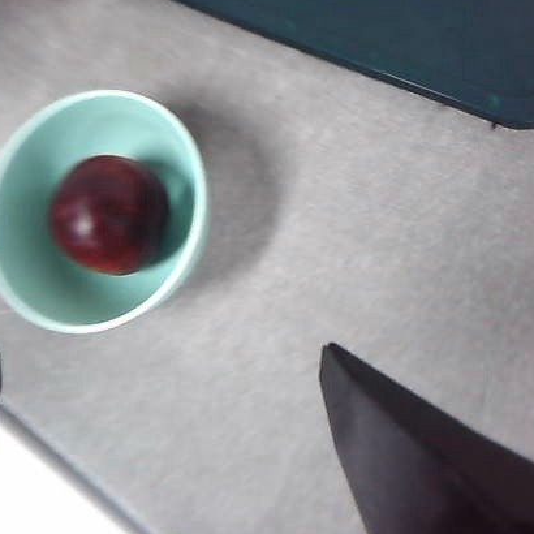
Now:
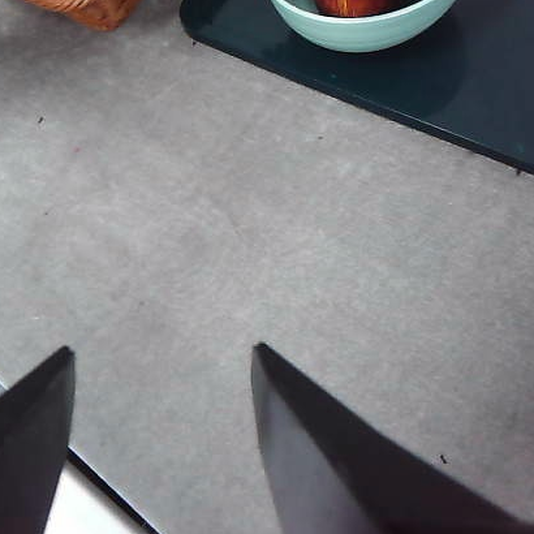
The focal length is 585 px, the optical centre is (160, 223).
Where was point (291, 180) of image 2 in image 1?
[250, 148]
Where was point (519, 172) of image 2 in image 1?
[494, 126]
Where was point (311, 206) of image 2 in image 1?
[273, 177]
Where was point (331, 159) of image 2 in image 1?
[292, 122]
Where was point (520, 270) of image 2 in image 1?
[492, 238]
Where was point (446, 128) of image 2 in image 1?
[413, 80]
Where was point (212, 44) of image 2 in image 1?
out of view
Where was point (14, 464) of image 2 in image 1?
on the gripper
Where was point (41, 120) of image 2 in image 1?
out of view
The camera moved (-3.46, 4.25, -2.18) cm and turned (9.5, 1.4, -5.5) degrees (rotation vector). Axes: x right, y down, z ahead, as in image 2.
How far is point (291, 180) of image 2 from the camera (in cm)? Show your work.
In image 1: (250, 148)
Lens distortion: small
With the camera's turn undone = (250, 148) rotated by (-9.5, -1.4, 5.5) degrees = (237, 254)
Parallax in y = 254 - 180 = 74 px
Pixels from centre = 254 - 223 = 31 px
Depth = (focal length × move down - pixels from centre × move ahead) / parallax = (585 × 4.25 - 31 × (-2.18)) / 74 = (2486.25 - (-67.58)) / 74 = 2553.83 / 74 = 34.5 cm
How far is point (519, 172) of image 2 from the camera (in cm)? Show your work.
In image 1: (494, 126)
Lens distortion: small
With the camera's turn undone = (494, 126) rotated by (-9.5, -1.4, 5.5) degrees = (475, 255)
Parallax in y = 255 - 172 = 83 px
Pixels from centre = 255 - 223 = 32 px
Depth = (focal length × move down - pixels from centre × move ahead) / parallax = (585 × 4.25 - 32 × (-2.18)) / 83 = (2486.25 - (-69.76)) / 83 = 2556.01 / 83 = 30.8 cm
